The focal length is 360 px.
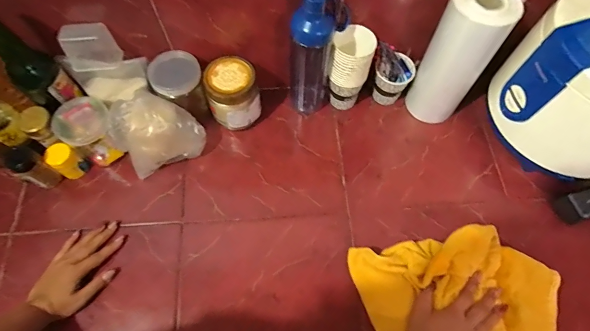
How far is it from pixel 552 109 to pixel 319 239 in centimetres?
42.4

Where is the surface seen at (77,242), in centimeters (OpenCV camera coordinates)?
(-36.7, 13.1, 61.2)

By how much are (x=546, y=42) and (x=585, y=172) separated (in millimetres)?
238

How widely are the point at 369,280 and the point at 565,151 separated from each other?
1.251 feet

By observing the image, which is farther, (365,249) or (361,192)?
(361,192)

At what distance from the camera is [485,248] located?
1.906ft

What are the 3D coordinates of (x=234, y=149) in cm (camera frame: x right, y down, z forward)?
(-11.9, -3.2, 72.0)

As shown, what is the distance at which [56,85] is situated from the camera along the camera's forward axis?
0.617 metres

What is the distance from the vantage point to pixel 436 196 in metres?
0.675

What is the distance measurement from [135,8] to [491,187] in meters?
0.700

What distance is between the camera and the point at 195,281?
0.613m

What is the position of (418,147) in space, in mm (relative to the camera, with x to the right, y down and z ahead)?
(246, -36, 723)

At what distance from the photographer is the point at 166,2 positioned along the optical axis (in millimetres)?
576

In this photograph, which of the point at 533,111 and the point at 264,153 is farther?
the point at 264,153

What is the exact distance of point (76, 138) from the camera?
59.7cm

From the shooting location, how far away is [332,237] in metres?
0.643

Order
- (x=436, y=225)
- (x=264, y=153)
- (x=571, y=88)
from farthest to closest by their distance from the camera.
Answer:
(x=264, y=153), (x=436, y=225), (x=571, y=88)

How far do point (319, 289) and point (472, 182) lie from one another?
1.167 ft

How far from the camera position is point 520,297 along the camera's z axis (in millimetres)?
587

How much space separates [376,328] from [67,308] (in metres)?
0.479

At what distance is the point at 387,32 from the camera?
66.5cm

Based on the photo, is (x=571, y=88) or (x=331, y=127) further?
(x=331, y=127)

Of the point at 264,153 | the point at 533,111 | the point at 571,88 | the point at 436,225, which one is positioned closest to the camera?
the point at 571,88
